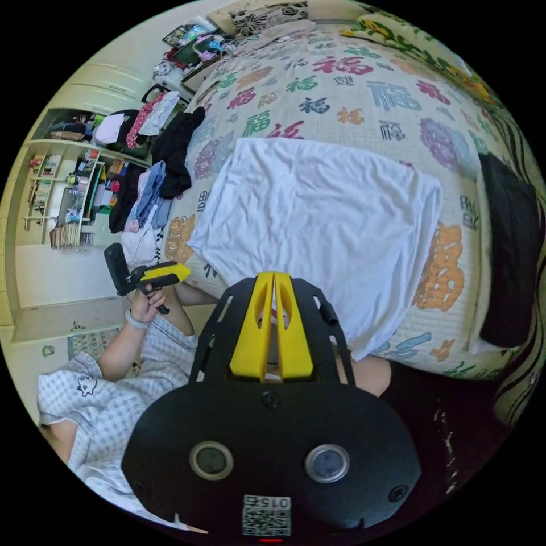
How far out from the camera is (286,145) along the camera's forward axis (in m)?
0.264

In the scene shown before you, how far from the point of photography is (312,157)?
242 millimetres

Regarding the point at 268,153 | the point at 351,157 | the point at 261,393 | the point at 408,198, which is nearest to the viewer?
the point at 261,393

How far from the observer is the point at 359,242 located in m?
0.226

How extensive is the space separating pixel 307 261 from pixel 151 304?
14.34 inches

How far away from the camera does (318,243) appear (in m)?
0.257

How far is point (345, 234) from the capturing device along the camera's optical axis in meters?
0.235

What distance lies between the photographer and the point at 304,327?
0.076 metres

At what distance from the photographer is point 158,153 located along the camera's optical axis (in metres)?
0.410

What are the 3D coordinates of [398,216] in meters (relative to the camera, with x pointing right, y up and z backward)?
(0.191, 0.093, -0.192)

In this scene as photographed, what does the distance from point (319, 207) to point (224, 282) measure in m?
0.260

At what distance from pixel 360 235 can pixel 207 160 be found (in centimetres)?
46.4

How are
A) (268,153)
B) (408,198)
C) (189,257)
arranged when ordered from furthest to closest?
1. (189,257)
2. (268,153)
3. (408,198)

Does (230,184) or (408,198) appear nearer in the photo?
(408,198)

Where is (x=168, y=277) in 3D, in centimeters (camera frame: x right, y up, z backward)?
(-21.3, -0.1, -27.7)

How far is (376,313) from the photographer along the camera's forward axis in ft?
0.744

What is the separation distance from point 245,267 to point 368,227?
24.4 centimetres

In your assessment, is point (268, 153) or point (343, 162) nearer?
point (343, 162)

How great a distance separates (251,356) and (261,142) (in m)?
0.416

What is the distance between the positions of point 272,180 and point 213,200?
17.0cm

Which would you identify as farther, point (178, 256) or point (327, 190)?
point (178, 256)

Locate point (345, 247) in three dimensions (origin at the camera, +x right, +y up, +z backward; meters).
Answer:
(0.112, 0.047, -0.237)

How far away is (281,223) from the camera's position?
287 millimetres
